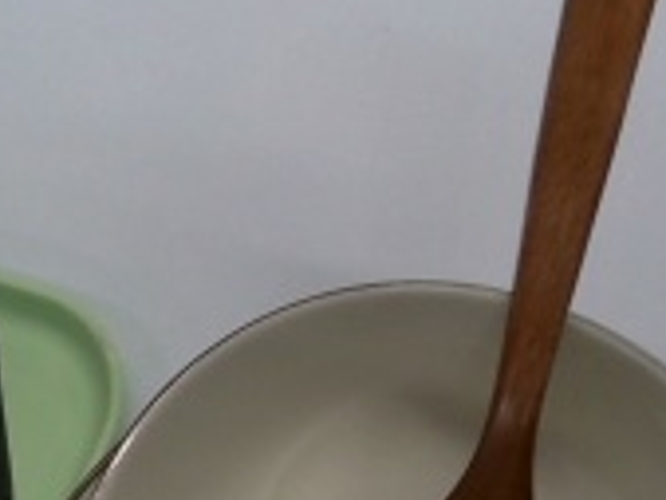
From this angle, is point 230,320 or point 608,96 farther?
point 230,320

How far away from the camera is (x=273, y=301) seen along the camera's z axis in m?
0.24

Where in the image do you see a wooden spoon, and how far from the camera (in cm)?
(549, 214), 15.4 cm

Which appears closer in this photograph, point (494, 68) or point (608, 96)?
point (608, 96)

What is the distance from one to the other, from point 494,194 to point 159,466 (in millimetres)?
156

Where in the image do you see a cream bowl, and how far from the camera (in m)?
(266,490), 0.174 m

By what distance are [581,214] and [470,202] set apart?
112 mm

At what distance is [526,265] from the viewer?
154mm

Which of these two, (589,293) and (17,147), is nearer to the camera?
(589,293)

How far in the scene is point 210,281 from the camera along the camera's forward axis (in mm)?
246

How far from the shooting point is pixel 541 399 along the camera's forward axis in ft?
0.50

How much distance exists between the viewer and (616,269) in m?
0.25

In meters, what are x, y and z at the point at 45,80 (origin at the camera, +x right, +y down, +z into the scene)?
(-0.097, -0.057, 0.290)

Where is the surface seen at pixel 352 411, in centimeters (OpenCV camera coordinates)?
(0.4, 3.4, 17.6)

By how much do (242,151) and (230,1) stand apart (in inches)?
2.84

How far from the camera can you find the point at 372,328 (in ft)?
0.53

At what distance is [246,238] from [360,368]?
95 millimetres

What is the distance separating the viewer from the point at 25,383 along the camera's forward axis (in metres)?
0.22

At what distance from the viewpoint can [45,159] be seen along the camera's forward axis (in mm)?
270
